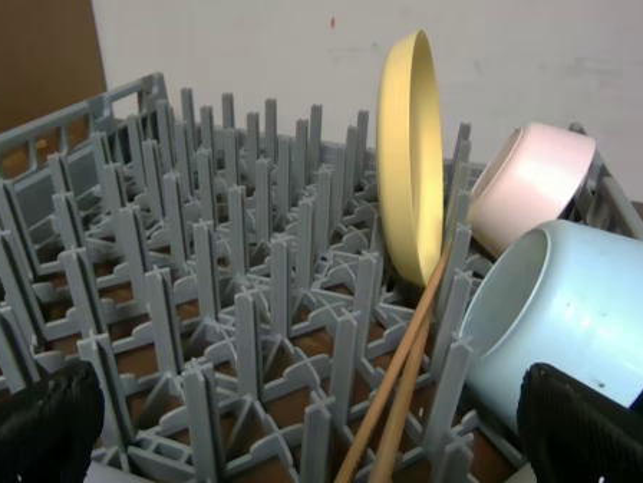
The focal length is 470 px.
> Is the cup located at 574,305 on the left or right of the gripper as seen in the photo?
right
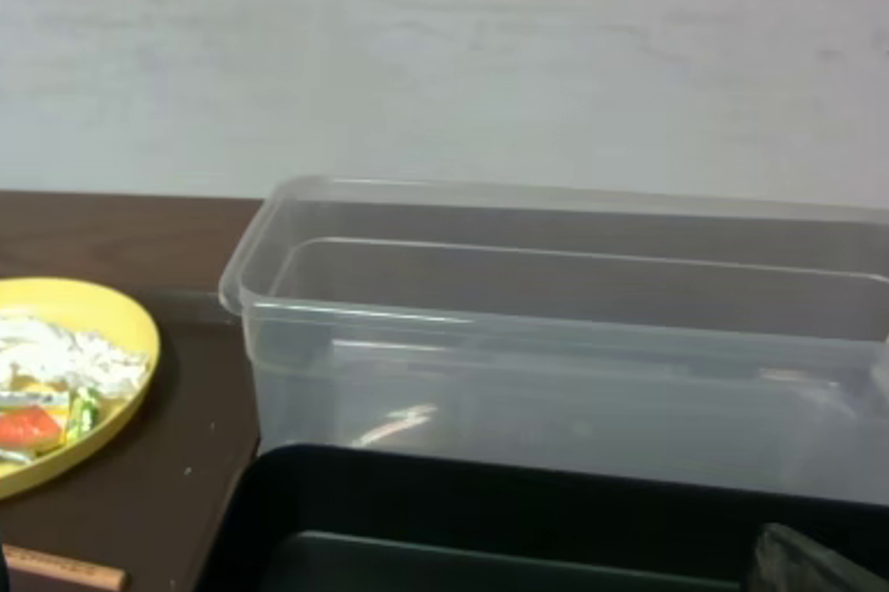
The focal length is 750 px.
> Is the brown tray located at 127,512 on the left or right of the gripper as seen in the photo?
left
